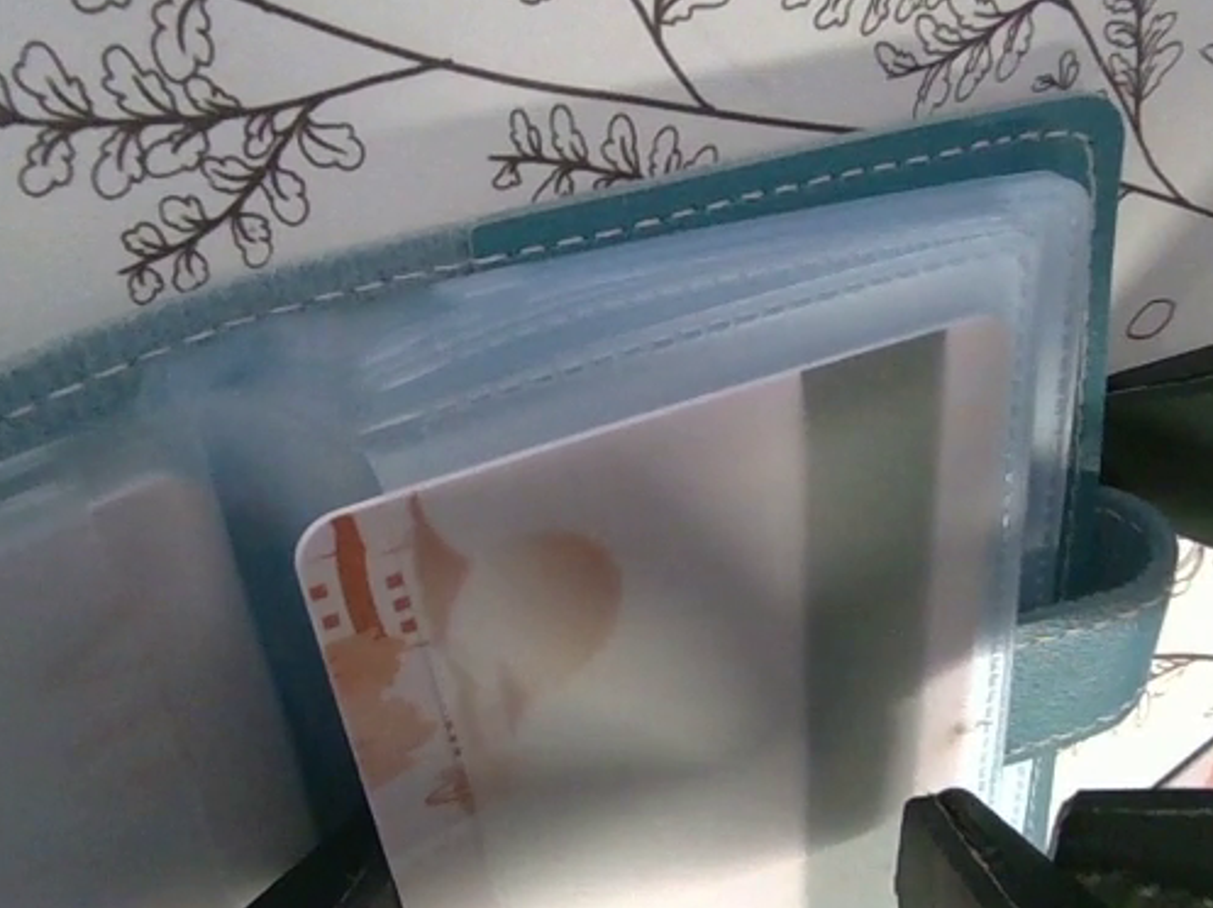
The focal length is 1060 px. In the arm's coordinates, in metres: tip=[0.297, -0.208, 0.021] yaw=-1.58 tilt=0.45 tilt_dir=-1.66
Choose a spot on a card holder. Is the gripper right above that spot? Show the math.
Card holder: pixel (799, 181)
Spot straight below the gripper: (683, 842)
Offset right in the picture ≈ 0.017 m
Offset up in the picture ≈ 0.054 m
Picture right, in the arm's axes = (cos(yaw), sin(yaw)) = (cos(-1.58), sin(-1.58)) = (-0.009, -1.000)
Picture up, in the arm's axes = (-sin(yaw), cos(yaw)) = (1.000, -0.009)
Move = offset right × picture right + offset up × picture up = 0.017 × (-0.009, -1.000) + 0.054 × (1.000, -0.009) = (0.054, -0.017) m
Goal = tip + move = (0.297, -0.208) + (0.054, -0.017) = (0.351, -0.225) m
Length of the move = √(0.054² + (-0.017)²) = 0.057 m
Lined up (within 0.02 m)? 0.057 ≥ 0.02, so no
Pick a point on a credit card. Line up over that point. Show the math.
Credit card: pixel (650, 613)
Spot straight below the gripper: (683, 842)
Offset right in the picture ≈ -0.005 m
Offset up in the picture ≈ 0.029 m
Picture right, in the arm's axes = (cos(yaw), sin(yaw)) = (cos(-1.58), sin(-1.58)) = (-0.009, -1.000)
Picture up, in the arm's axes = (-sin(yaw), cos(yaw)) = (1.000, -0.009)
Move = offset right × picture right + offset up × picture up = -0.005 × (-0.009, -1.000) + 0.029 × (1.000, -0.009) = (0.029, 0.005) m
Goal = tip + move = (0.297, -0.208) + (0.029, 0.005) = (0.326, -0.203) m
Length of the move = √(0.029² + 0.005²) = 0.029 m
Lined up already (within 0.02 m)? 0.029 ≥ 0.02, so no
